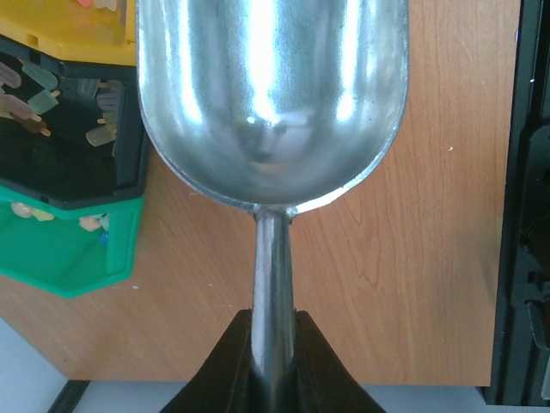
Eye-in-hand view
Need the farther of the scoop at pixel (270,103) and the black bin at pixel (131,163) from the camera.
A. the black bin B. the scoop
A.

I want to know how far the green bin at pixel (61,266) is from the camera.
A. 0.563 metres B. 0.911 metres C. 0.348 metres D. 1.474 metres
C.

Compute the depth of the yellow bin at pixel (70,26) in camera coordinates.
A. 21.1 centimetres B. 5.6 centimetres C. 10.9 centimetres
A.

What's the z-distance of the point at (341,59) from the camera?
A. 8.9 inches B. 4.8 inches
B.

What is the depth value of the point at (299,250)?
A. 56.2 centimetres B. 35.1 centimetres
B.

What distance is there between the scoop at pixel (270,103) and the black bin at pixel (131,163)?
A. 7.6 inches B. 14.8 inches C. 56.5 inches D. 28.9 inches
A.

